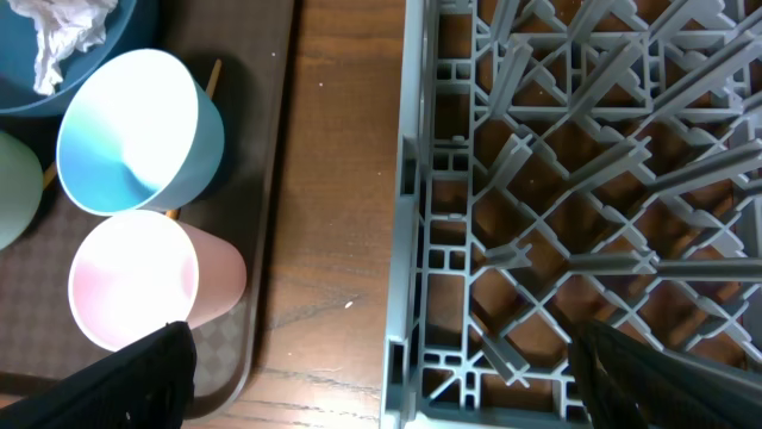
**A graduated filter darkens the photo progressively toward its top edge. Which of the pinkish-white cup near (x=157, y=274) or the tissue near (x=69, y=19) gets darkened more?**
The tissue.

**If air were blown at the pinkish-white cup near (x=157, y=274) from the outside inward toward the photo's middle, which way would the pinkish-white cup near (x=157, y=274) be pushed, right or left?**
Right.

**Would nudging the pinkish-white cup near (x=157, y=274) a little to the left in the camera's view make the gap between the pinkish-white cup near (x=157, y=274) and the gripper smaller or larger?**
Larger.

